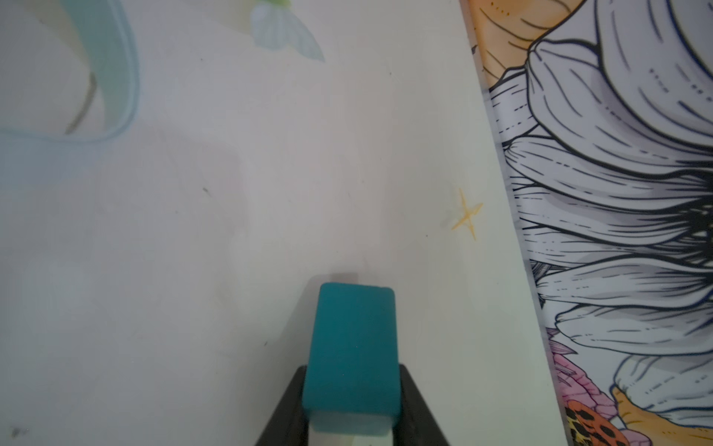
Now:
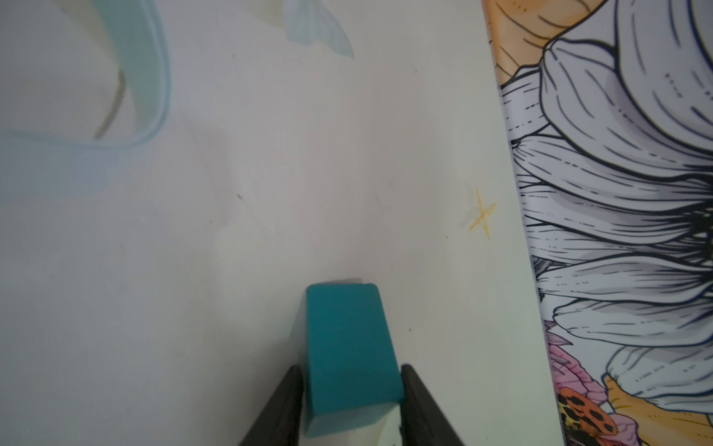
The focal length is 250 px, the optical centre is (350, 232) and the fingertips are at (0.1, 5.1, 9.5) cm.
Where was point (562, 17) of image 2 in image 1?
[544, 19]
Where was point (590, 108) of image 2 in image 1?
[577, 107]
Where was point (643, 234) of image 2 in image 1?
[641, 234]
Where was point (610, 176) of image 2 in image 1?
[602, 175]
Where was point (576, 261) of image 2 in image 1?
[574, 264]
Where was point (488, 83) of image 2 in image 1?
[471, 85]
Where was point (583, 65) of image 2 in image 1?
[567, 65]
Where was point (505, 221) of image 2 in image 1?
[495, 222]
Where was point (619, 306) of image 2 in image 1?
[623, 311]
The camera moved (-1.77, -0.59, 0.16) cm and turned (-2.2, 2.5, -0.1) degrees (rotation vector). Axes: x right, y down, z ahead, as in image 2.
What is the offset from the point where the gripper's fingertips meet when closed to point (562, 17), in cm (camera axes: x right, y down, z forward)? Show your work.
Match in image 1: (544, 19)
Lens distortion: small
Without the rotation = (544, 19) rotated by (2.2, -2.5, 0.1) degrees = (534, 10)
Disparity in x = 534 - 562 = -28 px
Pixels from centre = 534 - 350 = 184 px
Depth = (focal length * move right - pixels from centre * move ahead) / disparity = (250 * (-1.77) - 184 * 0.16) / (-28) = (-442.5 - 29.44) / (-28) = -471.94 / (-28) = 16.9 cm
Right of the camera: about 14.4 cm
Down from the camera: about -13.6 cm
From the fingertips = (right, down, depth) - fingertips = (14.4, -13.6, 16.9) - (0.1, 5.1, 9.5) = (14.3, -18.7, 7.4) cm
Between the fingers? no
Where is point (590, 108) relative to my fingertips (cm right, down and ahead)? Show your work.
Match in image 1: (577, 107)
Lens distortion: small
Without the rotation = (577, 107) rotated by (2.2, -2.5, 0.1) degrees = (562, 100)
Disparity in x = 562 - 590 = -28 px
Pixels from centre = 562 - 350 = 212 px
Depth = (focal length * move right - pixels from centre * move ahead) / disparity = (250 * (-1.77) - 212 * 0.16) / (-28) = (-442.5 - 33.92) / (-28) = -476.42 / (-28) = 17.0 cm
Right of the camera: about 16.4 cm
Down from the camera: about -7.9 cm
From the fingertips = (right, down, depth) - fingertips = (16.4, -7.9, 17.0) - (0.1, 5.1, 9.5) = (16.3, -13.0, 7.5) cm
Between the fingers? no
